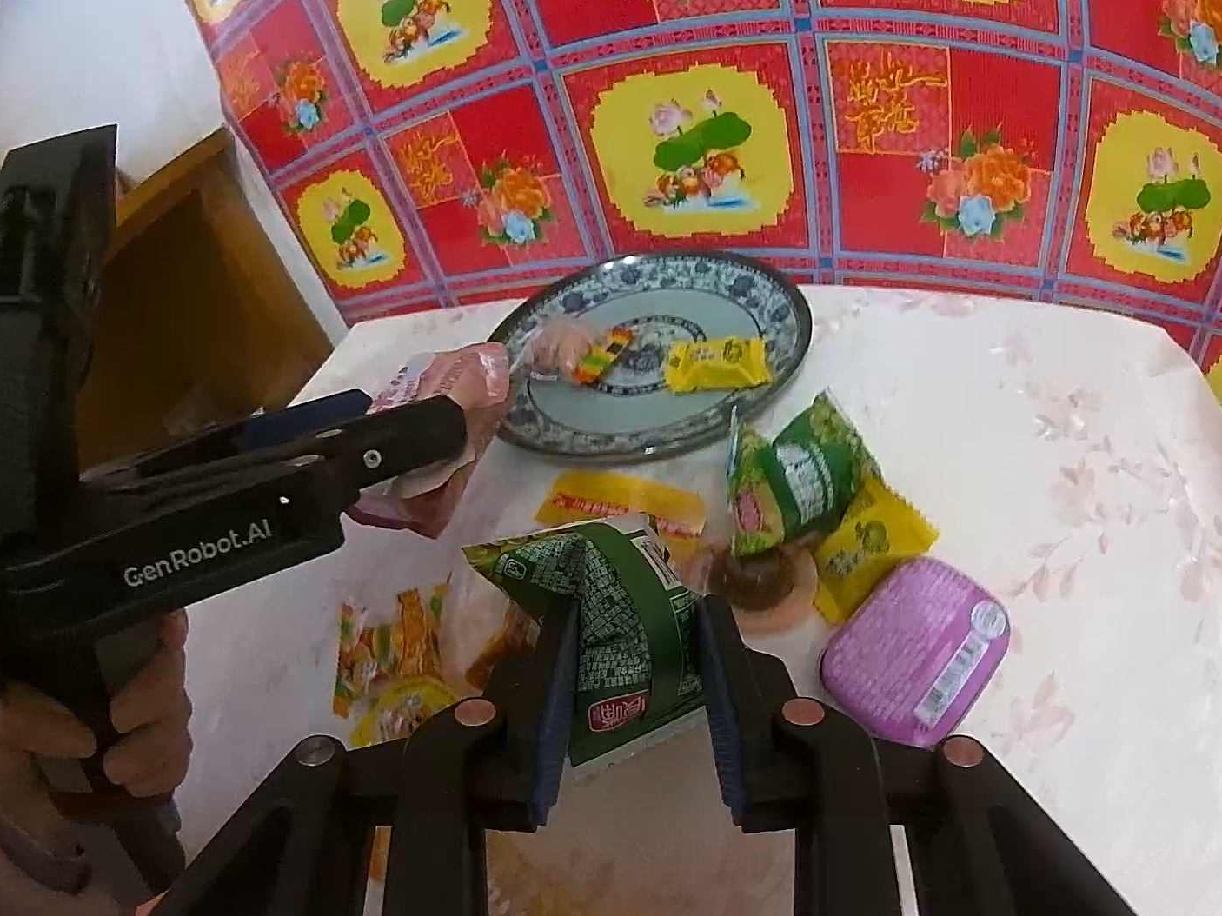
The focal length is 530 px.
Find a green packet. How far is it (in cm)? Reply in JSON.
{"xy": [639, 676], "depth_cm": 10.6}
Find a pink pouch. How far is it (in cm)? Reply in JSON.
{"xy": [924, 644], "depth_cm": 13.4}
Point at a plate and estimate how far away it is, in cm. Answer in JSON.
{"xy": [667, 299], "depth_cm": 30.3}
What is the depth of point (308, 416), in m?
0.17
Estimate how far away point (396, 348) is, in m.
0.36
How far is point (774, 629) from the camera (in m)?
0.17
